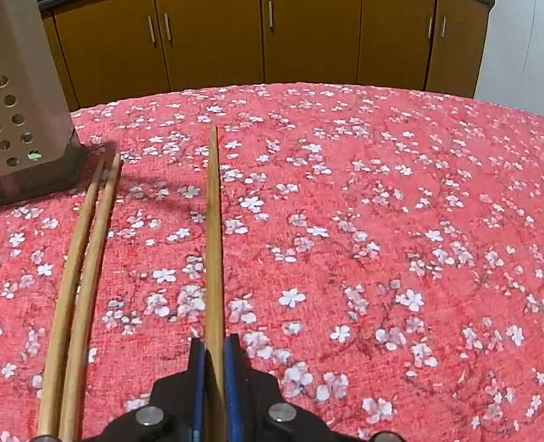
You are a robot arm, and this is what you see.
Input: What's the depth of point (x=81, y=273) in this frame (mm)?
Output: 151 mm
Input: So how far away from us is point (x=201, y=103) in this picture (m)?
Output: 0.294 m
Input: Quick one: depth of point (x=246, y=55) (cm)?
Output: 124.2 cm
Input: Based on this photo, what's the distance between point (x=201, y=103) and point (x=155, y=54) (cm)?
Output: 106.2 cm
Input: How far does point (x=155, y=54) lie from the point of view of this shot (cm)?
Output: 114.1 cm
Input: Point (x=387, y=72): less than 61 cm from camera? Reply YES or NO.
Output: NO
